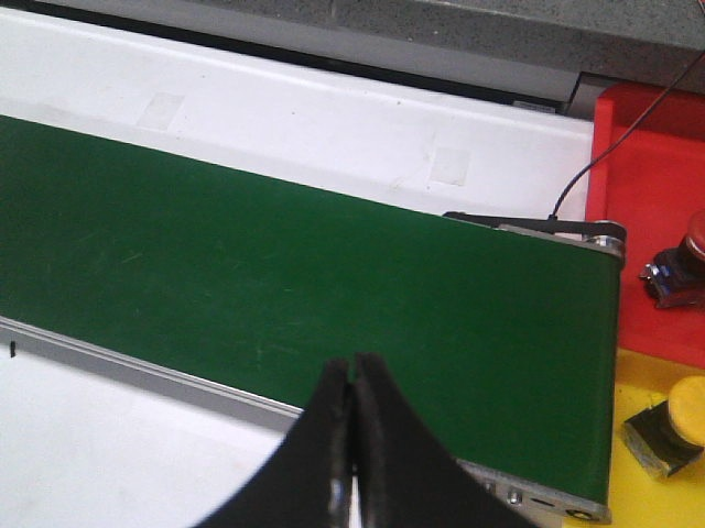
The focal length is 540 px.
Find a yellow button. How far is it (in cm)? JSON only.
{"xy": [686, 398], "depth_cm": 28.2}
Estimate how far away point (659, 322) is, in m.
0.38
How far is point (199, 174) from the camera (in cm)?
38.0
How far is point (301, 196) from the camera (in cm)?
36.7
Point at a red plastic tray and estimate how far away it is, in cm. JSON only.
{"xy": [647, 186], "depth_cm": 44.6}
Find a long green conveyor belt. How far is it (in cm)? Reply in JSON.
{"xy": [231, 277], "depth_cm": 33.7}
